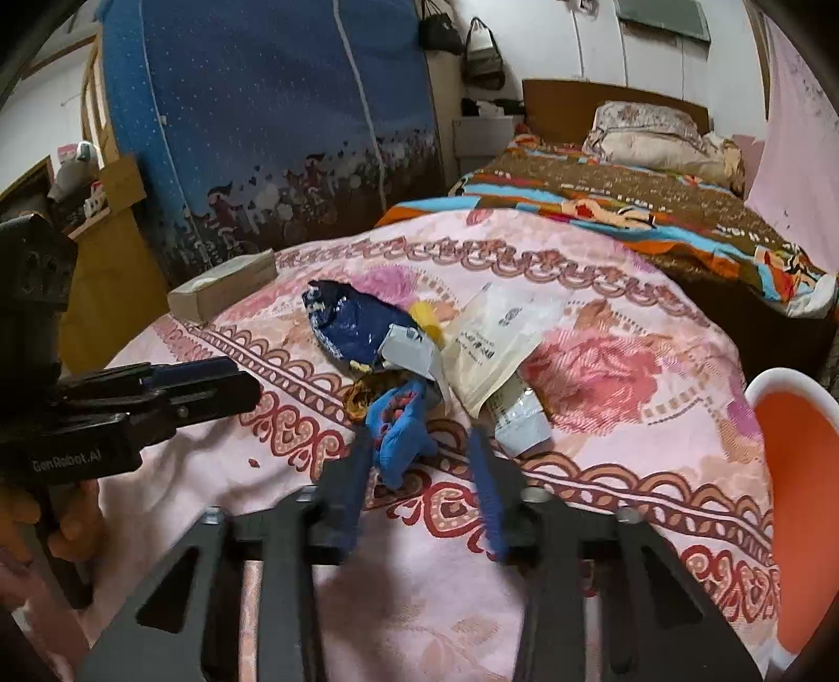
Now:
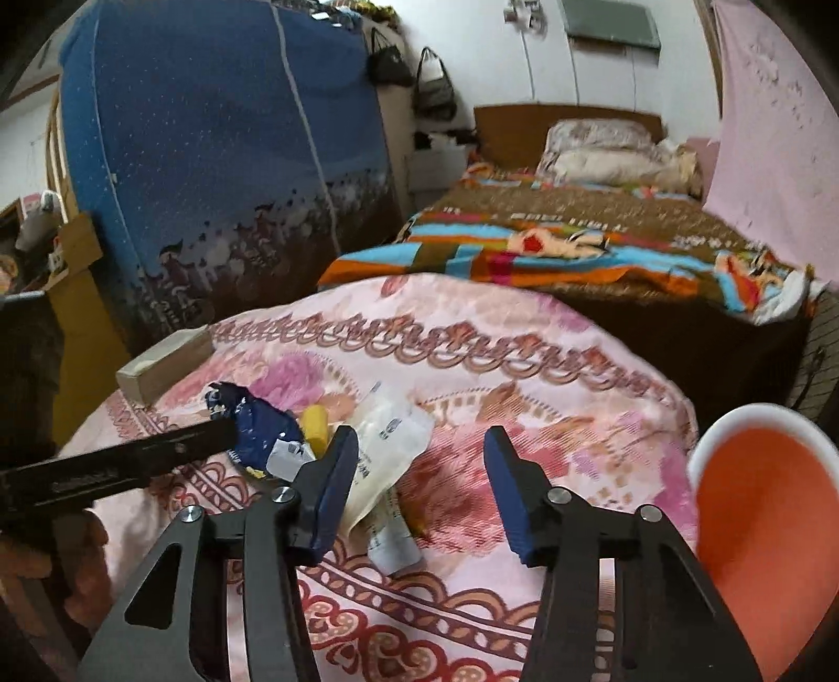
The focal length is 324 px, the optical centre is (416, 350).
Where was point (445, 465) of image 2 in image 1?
[554, 361]
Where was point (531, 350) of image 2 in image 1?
[615, 278]
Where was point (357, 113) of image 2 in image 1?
[407, 74]
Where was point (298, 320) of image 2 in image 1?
[378, 242]
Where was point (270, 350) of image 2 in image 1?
[353, 265]
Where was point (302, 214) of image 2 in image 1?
[351, 167]
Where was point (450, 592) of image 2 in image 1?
[581, 467]
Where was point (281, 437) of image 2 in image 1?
[394, 323]
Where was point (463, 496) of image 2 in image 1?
[575, 387]
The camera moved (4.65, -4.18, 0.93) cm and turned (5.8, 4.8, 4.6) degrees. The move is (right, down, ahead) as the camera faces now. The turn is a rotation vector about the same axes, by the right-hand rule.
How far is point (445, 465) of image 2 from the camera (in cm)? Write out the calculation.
In image 1: (554, 361)
Lens distortion: too large to triangulate
Estimated depth ≈ 15.7 cm
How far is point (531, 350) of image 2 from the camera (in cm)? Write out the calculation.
In image 1: (615, 278)
Lens distortion: too large to triangulate
Estimated depth ≈ 20.2 cm
